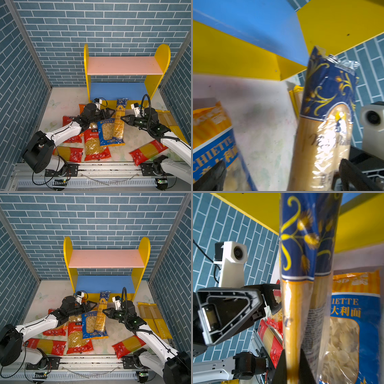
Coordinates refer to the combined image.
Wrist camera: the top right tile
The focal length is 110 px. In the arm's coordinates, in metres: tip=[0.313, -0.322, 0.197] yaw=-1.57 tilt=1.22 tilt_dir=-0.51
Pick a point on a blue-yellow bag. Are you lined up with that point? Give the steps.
Blue-yellow bag: pixel (196, 161)
Spot straight below the gripper: (208, 165)
Offset right in the image ≈ -0.016 m
Offset up in the image ≈ 0.005 m
Image right, in the arm's axes = (cos(yaw), sin(yaw)) = (cos(-1.57), sin(-1.57)) = (0.001, -1.000)
Image up, in the arm's axes = (-sin(yaw), cos(yaw)) = (1.000, 0.001)
Move = offset right × image right + offset up × image up = -0.016 × (0.001, -1.000) + 0.005 × (1.000, 0.001) = (0.005, 0.016) m
Goal = tip + move = (0.313, -0.322) + (0.005, 0.016) = (0.318, -0.306) m
Length of the move = √(0.005² + 0.016²) = 0.017 m
Lined up (within 0.02 m)? 0.017 < 0.02, so yes
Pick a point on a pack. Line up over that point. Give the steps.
Pack: pixel (326, 110)
Spot straight below the gripper: (208, 165)
Offset right in the image ≈ 0.020 m
Offset up in the image ≈ 0.041 m
Image right, in the arm's axes = (cos(yaw), sin(yaw)) = (cos(-1.57), sin(-1.57)) = (0.001, -1.000)
Image up, in the arm's axes = (-sin(yaw), cos(yaw)) = (1.000, 0.001)
Move = offset right × image right + offset up × image up = 0.020 × (0.001, -1.000) + 0.041 × (1.000, 0.001) = (0.041, -0.020) m
Goal = tip + move = (0.313, -0.322) + (0.041, -0.020) = (0.354, -0.342) m
Length of the move = √(0.041² + (-0.020)²) = 0.046 m
Lined up already (within 0.02 m)? 0.046 ≥ 0.02, so no
